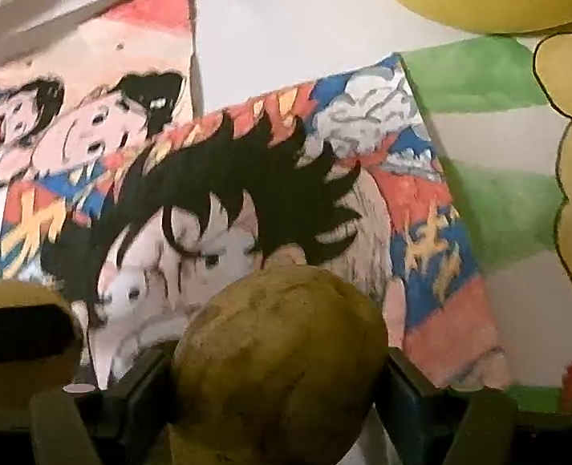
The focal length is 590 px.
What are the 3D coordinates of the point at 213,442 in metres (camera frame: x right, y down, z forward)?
(-0.015, 0.044, 0.119)

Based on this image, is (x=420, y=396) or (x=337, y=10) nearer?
(x=420, y=396)

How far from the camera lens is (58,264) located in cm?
32.3

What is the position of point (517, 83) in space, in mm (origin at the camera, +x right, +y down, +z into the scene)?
(120, -77, 290)

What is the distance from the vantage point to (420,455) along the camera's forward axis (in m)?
0.101

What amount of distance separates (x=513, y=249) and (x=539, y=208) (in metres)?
0.025

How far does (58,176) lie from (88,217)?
4.9cm

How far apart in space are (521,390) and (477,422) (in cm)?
13.6

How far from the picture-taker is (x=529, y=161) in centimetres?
26.2

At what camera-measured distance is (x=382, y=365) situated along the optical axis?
12.7 cm

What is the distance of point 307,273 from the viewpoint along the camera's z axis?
0.130 m

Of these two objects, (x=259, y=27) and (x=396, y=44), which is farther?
(x=259, y=27)

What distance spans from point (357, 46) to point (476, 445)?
302mm

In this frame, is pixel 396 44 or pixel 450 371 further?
pixel 396 44

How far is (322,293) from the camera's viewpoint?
12.5cm

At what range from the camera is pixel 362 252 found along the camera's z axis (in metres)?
0.264

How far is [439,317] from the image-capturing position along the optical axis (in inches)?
8.87

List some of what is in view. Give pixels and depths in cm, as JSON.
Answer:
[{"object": "mottled brownish-green fruit", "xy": [279, 373], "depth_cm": 11.6}]
